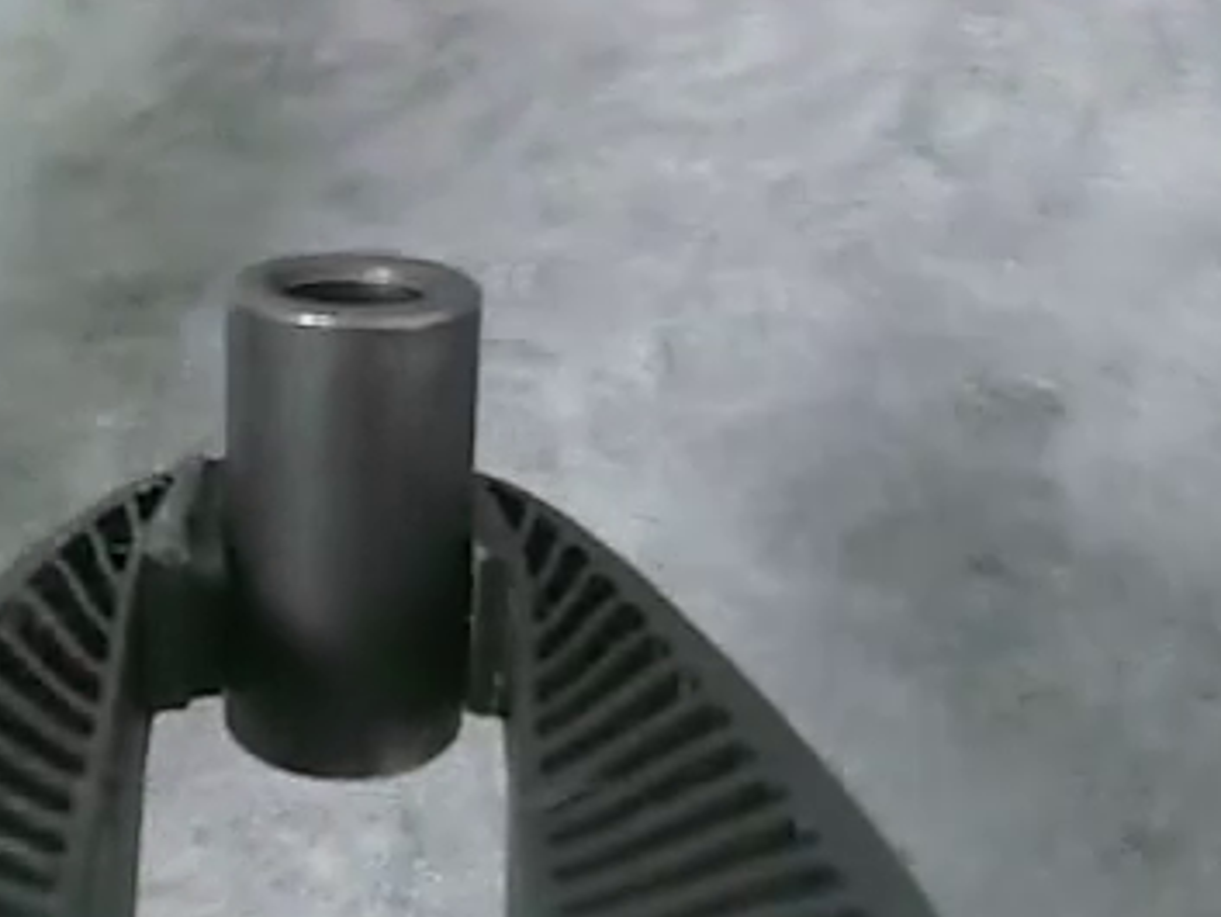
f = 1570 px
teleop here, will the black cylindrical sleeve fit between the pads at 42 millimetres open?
yes
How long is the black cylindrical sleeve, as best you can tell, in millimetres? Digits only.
42
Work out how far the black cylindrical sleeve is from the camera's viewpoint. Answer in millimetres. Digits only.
119
